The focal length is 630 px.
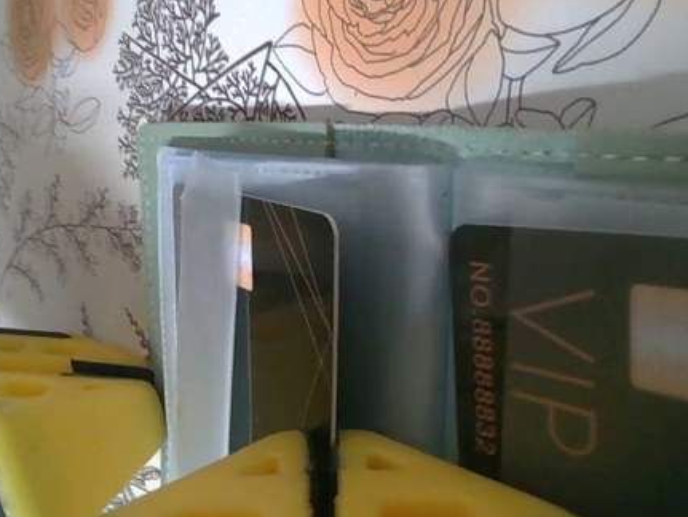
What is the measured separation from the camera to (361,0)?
9.6cm

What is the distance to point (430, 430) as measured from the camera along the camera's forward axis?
0.088 m

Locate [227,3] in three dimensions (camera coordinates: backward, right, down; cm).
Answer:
(-11.8, -2.3, -5.0)

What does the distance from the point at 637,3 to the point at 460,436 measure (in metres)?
0.056

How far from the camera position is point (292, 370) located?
0.099m

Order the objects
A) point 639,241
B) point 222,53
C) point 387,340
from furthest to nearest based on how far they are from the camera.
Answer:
1. point 222,53
2. point 387,340
3. point 639,241

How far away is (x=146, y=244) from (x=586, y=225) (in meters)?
0.111

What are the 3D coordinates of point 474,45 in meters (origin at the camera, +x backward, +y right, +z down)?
(-0.084, 0.018, -0.029)

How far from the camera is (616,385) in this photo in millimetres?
67

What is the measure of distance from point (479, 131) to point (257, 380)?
5.6 cm

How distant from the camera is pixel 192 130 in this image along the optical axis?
0.132m

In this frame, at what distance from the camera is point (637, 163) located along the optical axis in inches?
2.68

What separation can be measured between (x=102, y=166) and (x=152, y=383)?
2.35 inches

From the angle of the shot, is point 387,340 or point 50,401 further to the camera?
point 50,401

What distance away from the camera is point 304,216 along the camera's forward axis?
9.3 cm

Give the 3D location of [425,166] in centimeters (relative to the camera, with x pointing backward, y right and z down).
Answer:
(-8.4, 1.1, -1.2)

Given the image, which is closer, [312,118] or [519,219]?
[519,219]

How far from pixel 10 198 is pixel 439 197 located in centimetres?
19.2

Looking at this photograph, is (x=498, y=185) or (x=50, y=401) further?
(x=50, y=401)

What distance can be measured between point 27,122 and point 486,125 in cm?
17.0

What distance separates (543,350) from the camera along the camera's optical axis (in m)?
0.072

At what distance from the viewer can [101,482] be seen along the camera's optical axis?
0.425ft

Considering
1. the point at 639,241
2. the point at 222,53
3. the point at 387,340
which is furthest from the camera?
the point at 222,53
